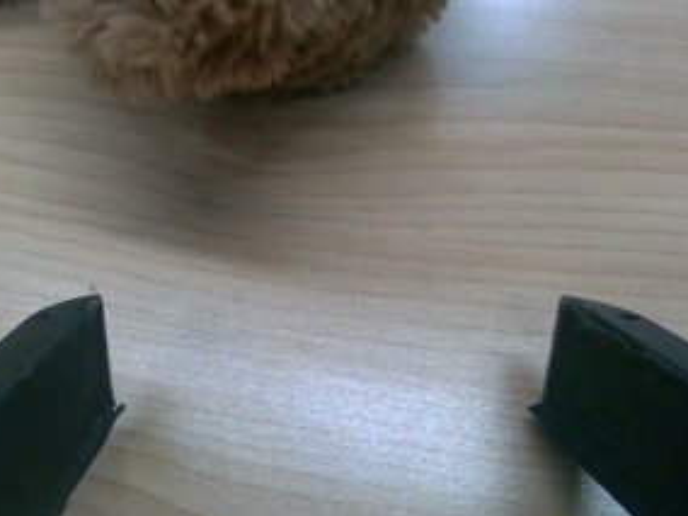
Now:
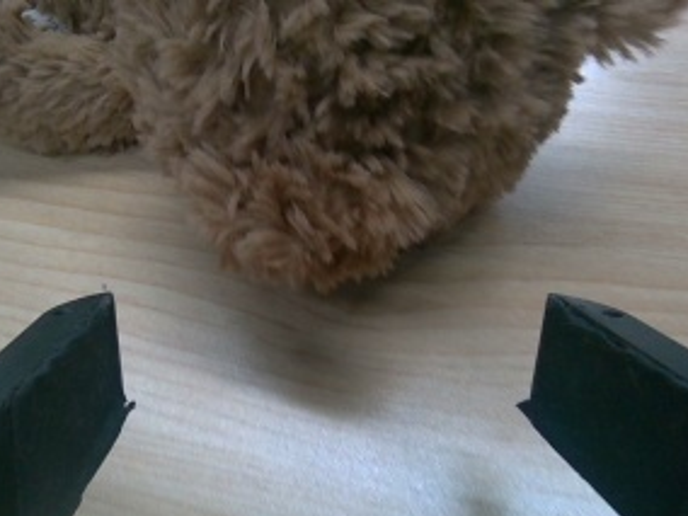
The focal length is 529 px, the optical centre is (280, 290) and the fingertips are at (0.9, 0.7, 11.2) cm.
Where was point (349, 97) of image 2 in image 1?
out of view
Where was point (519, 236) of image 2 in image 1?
[448, 77]
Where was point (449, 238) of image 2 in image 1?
[370, 83]
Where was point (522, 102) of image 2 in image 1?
out of view
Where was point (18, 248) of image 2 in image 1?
out of view
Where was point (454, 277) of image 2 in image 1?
[375, 121]
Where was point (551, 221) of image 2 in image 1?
[481, 63]
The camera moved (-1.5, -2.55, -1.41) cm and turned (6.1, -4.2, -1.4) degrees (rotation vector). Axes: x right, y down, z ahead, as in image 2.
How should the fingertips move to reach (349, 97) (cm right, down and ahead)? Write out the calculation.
Match in image 1: out of view, so can't triangulate
Estimated depth ≈ 10.0 cm
Right of the camera = (x − centre x) × depth / focal length = (349 − 280) × 10.0 / 529 = 1.3 cm
Down from the camera = (y − centre y) × depth / focal length = (97 − 290) × 10.0 / 529 = -3.6 cm
From the fingertips = (right, down, depth) − fingertips = (1.3, -3.6, 10.0) − (0.9, 0.7, 11.2) = (0.4, -4.3, -1.2) cm
Would closing now pinch that exact spot? no
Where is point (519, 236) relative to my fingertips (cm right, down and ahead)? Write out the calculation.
Match in image 1: (448, 77)
Lens distortion: small
With the camera's turn undone = (448, 77) rotated by (-6.1, 4.2, 1.4) degrees = (489, 140)
Disparity in y = 140 − 236 = -96 px
Pixels from centre = 140 − 290 = -150 px
Depth = (focal length × move down − pixels from centre × move ahead) / disparity = (529 × (-2.55) − (-150) × (-1.41)) / (-96) = (-1348.95 − 211.5) / (-96) = -1560.45 / (-96) = 16.3 cm
Right of the camera = (x − centre x) × depth / focal length = (519 − 280) × 16.3 / 529 = 7.4 cm
Down from the camera = (y − centre y) × depth / focal length = (236 − 290) × 16.3 / 529 = -1.7 cm
From the fingertips = (right, down, depth) − fingertips = (7.4, -1.7, 16.3) − (0.9, 0.7, 11.2) = (6.5, -2.4, 5.1) cm
Would closing now pinch that exact spot? no
